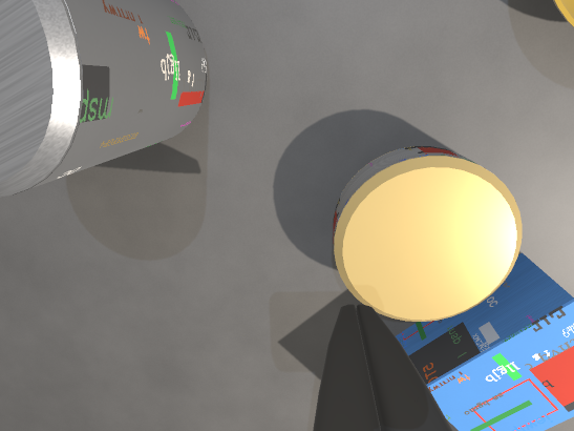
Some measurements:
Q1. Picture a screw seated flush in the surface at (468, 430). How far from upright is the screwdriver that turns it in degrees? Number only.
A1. 0

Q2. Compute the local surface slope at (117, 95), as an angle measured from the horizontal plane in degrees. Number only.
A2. 90

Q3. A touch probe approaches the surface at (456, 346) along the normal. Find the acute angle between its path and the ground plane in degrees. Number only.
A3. 0

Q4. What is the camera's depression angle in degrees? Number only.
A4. 70

